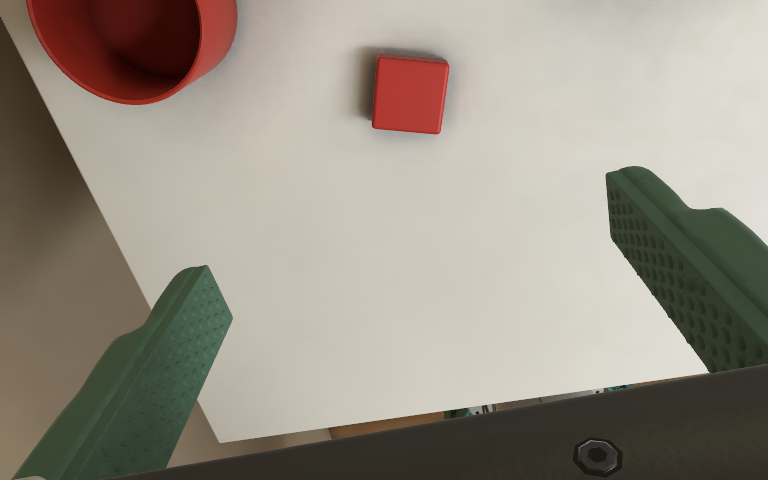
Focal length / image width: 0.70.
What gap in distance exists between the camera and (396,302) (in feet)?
1.08

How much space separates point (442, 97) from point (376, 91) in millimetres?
31

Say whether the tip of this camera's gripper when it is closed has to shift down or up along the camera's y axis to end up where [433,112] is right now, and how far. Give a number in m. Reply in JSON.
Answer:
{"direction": "up", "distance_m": 0.064}

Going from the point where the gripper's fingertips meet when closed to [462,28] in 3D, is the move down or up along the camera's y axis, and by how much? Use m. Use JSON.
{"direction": "up", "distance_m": 0.102}

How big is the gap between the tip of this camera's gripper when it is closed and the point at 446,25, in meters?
0.15

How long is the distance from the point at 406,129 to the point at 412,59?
3.2 centimetres

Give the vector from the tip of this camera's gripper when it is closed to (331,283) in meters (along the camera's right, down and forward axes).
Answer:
(-0.037, 0.023, 0.170)

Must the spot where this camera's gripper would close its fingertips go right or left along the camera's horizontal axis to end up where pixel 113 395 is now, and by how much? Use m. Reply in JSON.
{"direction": "left", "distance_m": 0.061}

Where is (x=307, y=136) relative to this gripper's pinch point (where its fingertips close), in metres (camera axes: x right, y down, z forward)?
(-0.045, -0.057, 0.128)

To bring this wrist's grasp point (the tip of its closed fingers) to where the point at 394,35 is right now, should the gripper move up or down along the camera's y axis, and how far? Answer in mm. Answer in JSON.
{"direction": "up", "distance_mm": 100}

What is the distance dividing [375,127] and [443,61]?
0.04 meters

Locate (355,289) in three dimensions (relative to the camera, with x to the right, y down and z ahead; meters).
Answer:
(-0.017, 0.030, 0.324)

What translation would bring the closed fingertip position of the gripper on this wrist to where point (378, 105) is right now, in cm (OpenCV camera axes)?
(-0.8, -6.7, 10.6)

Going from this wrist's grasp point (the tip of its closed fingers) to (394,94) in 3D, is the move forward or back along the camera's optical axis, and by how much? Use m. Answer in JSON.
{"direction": "forward", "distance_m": 0.103}

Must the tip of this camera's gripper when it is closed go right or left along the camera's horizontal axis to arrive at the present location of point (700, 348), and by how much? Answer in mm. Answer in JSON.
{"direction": "right", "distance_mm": 53}

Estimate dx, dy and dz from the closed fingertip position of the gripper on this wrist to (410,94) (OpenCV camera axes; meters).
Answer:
(0.007, -0.072, 0.103)

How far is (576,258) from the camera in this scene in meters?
0.31

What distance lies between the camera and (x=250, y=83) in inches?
10.58

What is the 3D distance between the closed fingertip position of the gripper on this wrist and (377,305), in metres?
0.18

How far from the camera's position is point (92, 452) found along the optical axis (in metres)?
0.10
